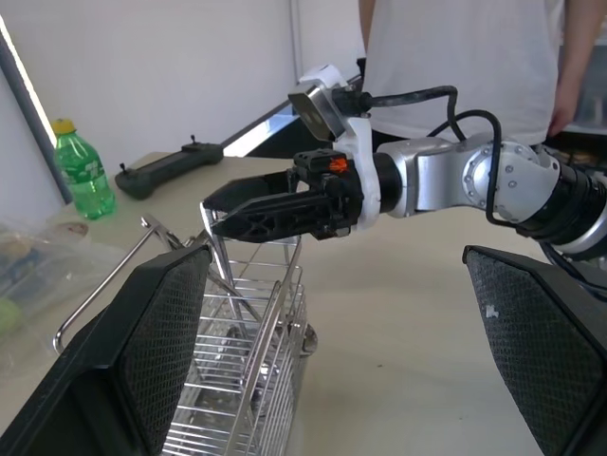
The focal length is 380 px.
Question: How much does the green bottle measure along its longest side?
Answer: 15.8 centimeters

